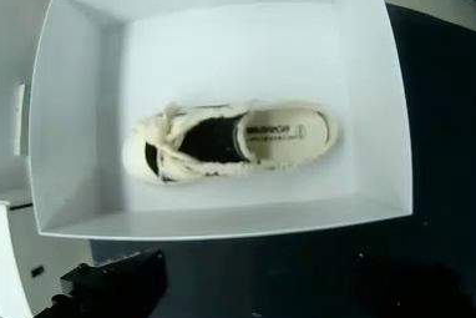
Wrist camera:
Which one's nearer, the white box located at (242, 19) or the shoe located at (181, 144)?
the shoe
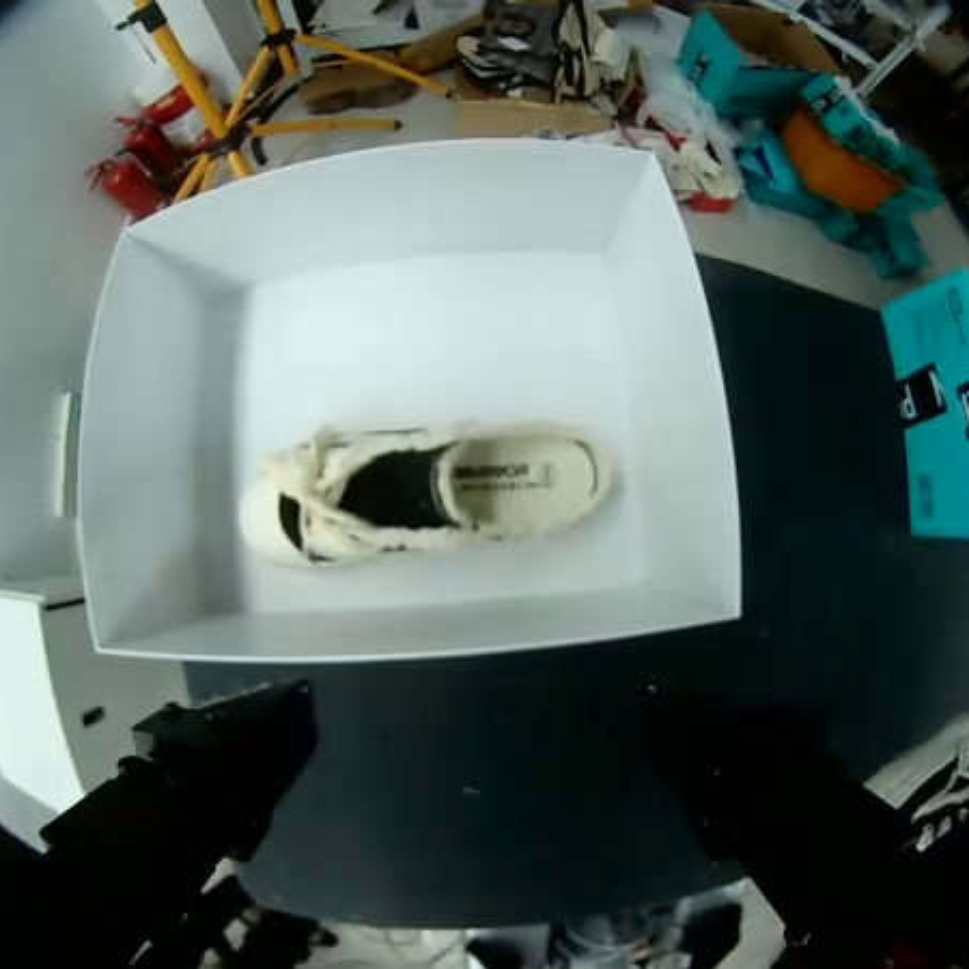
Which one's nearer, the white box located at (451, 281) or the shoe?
the shoe
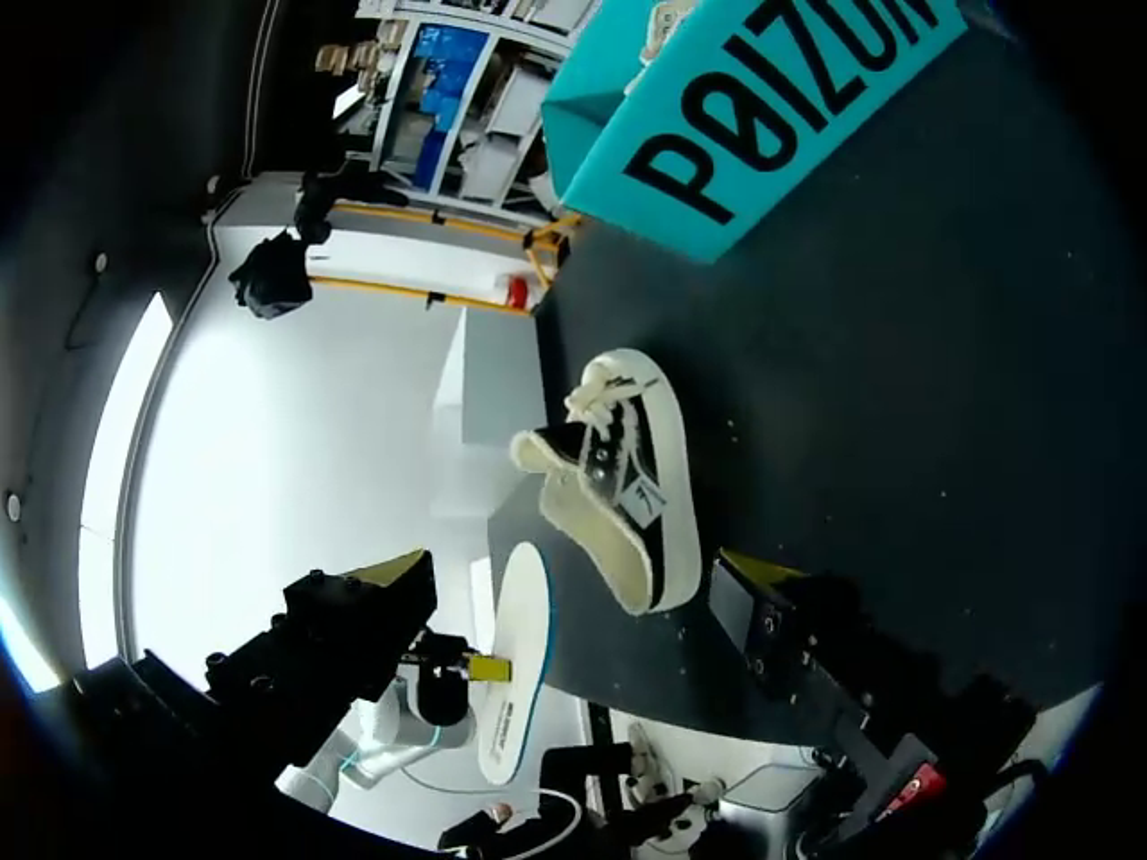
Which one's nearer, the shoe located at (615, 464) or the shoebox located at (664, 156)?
the shoebox
